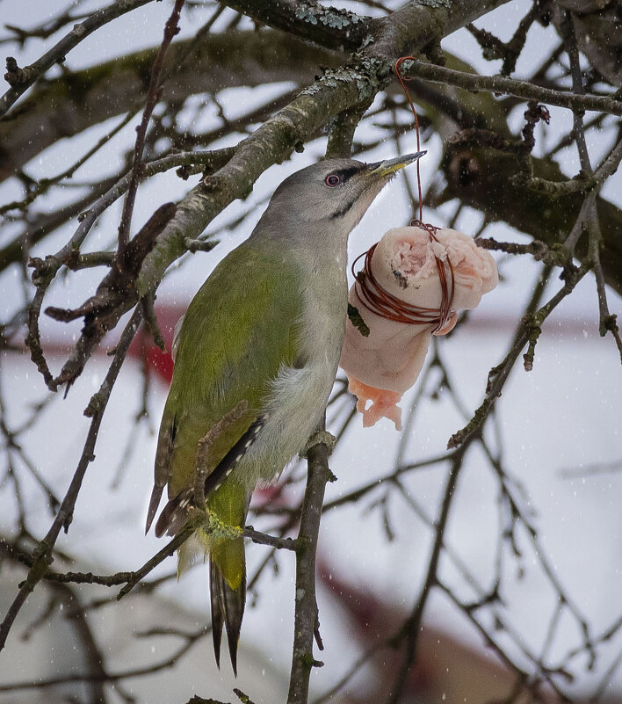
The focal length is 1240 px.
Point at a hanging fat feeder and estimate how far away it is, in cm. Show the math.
Pixel: (408, 310)
Edge pixels: (357, 407), (453, 229)
Size in pixels = √((453 - 357)² + (407 - 229)²) = 202 px
True size ≈ 9.4 cm
Depth = focal length × true size / size in pixels = 1240 × 9.4 / 202 = 57.7 cm
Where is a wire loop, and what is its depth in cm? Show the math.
Pixel: (444, 267)
Edge pixels: (407, 322), (409, 56)
Size in pixels = √((409 - 407)² + (322 - 56)²) = 266 px
True size ≈ 12.4 cm
Depth = focal length × true size / size in pixels = 1240 × 12.4 / 266 = 57.8 cm
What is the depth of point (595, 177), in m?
0.583
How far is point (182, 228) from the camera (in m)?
0.453
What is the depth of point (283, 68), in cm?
77.7
